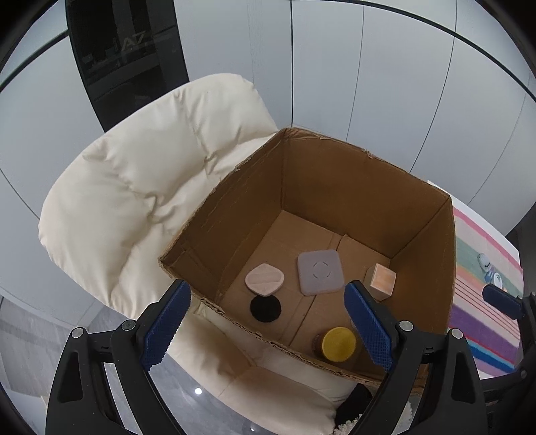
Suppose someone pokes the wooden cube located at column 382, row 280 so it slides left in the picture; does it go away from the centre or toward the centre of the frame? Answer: toward the centre
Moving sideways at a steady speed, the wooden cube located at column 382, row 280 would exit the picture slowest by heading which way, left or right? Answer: left
